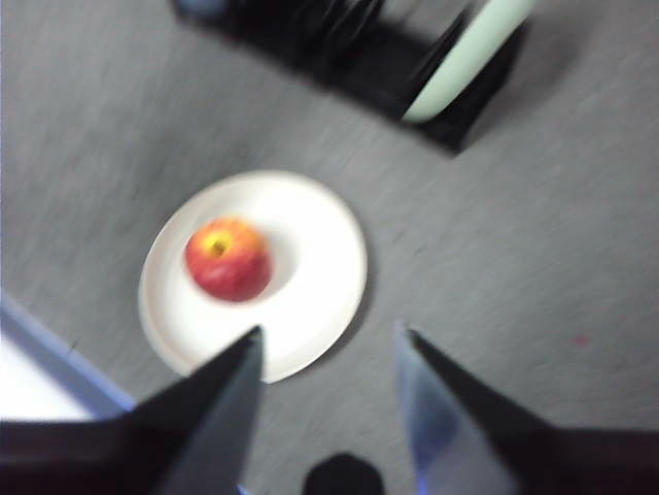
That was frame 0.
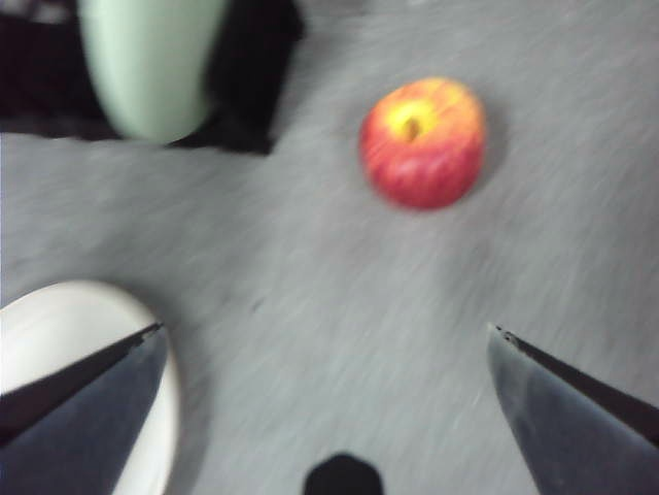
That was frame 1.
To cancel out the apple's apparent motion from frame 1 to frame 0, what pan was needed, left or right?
left
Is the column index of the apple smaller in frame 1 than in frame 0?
no
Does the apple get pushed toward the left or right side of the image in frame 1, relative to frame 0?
right
